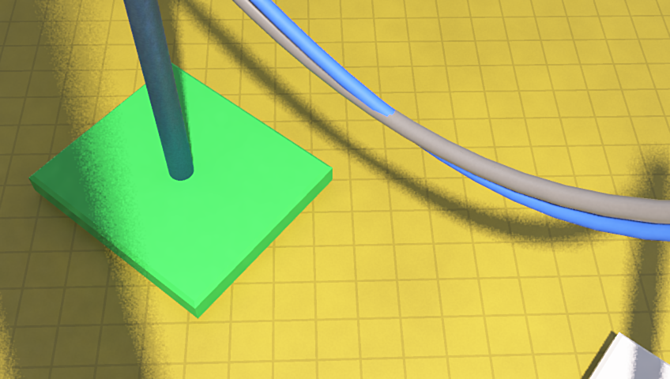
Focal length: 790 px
Give me the direct distance from the surface at 224,227 to the surface at 252,310. I need it in inches. Digits only.
Answer:
1.6
depth from camera for the surface at 90,234
I need it in inches. Digits only.
Answer:
15.4
Estimate, in the real 3D scene, the distance from the surface at 218,378 to the surface at 198,257. I need it in inches. Digits only.
Answer:
2.2
please estimate depth for the surface at 198,257
I need it in inches. Digits only.
Answer:
14.5
distance camera the surface at 148,267
I need it in inches. Digits only.
Answer:
14.4
